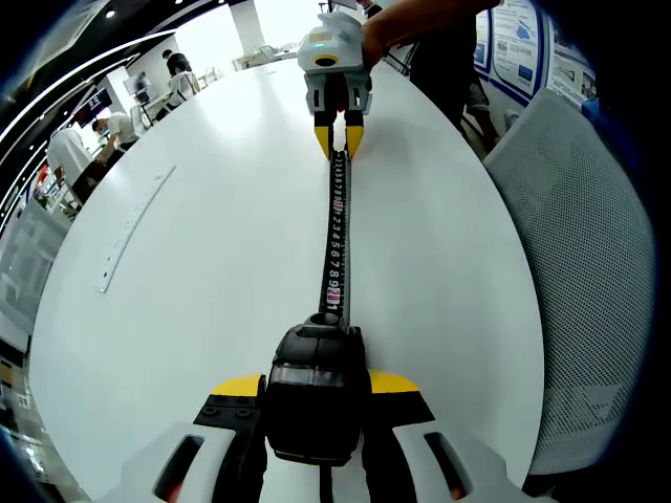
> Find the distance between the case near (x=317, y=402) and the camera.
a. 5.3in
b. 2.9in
b.
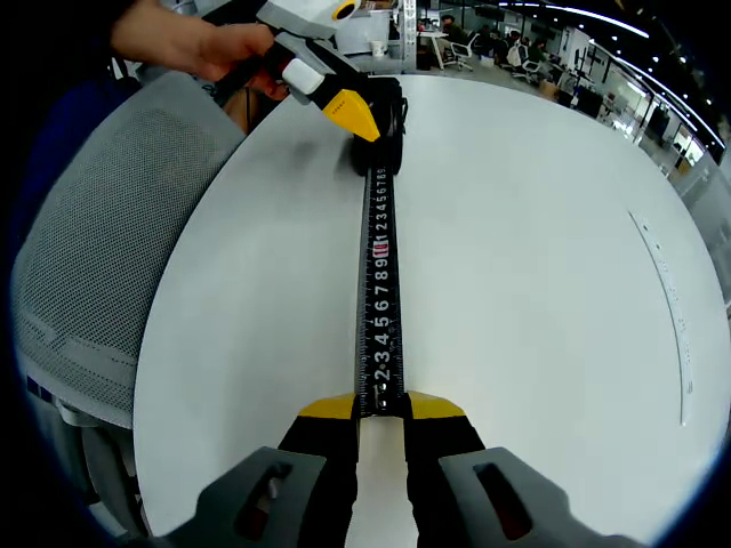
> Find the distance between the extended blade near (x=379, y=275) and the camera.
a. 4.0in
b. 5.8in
b.
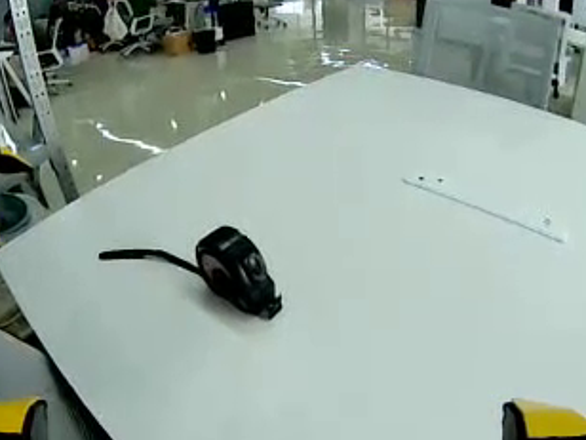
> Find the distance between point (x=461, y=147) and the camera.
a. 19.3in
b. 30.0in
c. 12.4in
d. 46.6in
b.
